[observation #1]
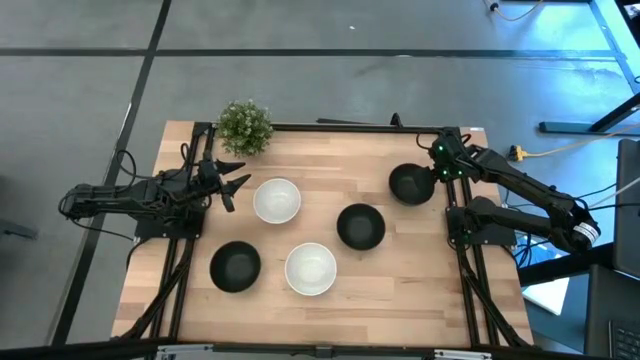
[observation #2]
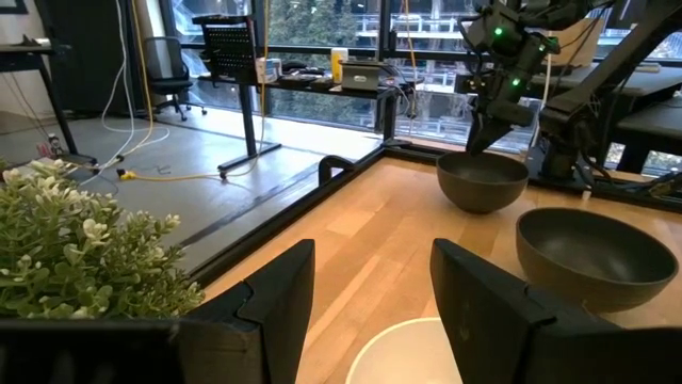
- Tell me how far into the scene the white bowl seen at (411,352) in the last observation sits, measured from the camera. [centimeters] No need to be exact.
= 27
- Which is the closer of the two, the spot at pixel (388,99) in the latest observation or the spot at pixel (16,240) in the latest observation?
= spot at pixel (16,240) in the latest observation
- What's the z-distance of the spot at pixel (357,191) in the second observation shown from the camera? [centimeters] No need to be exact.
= 65
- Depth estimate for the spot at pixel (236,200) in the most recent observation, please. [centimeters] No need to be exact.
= 231
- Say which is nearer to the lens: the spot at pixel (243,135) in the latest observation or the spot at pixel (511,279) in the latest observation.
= spot at pixel (511,279) in the latest observation
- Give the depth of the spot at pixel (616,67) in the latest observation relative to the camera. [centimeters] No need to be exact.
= 57
